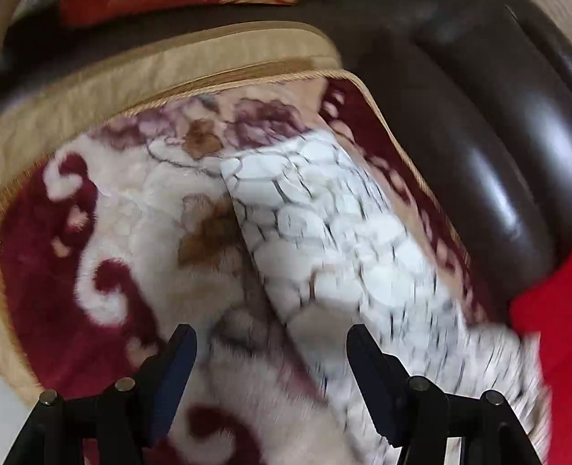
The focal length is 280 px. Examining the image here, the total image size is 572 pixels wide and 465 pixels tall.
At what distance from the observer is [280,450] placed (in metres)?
0.119

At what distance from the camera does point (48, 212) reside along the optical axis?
0.142 m

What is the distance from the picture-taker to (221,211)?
0.175 m

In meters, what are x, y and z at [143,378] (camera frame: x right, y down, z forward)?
(-0.043, 0.044, 0.068)

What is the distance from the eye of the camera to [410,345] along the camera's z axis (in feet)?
0.587

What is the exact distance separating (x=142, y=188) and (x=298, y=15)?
287 mm

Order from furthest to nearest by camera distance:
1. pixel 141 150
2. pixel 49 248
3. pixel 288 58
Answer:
pixel 288 58 → pixel 141 150 → pixel 49 248

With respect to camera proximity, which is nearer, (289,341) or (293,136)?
(289,341)

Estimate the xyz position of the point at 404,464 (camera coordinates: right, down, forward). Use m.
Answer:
(0.028, 0.051, 0.042)

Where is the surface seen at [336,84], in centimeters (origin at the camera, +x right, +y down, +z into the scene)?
(5.8, -16.6, 27.8)

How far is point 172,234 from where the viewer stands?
0.165 m

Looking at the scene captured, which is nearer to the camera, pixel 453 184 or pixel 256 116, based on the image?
pixel 256 116

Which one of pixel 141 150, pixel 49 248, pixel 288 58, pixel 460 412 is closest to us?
pixel 460 412

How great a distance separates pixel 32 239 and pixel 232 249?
14.3cm

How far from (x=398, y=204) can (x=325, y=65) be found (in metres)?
0.182

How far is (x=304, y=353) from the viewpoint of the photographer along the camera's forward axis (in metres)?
0.147

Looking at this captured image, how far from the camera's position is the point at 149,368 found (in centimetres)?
7.3

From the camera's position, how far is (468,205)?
0.299m

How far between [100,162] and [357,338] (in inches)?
8.09

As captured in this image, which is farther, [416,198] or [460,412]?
[416,198]

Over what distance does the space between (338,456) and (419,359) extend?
0.094 m

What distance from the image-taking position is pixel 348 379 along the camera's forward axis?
146mm

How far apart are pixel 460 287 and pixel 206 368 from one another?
251mm
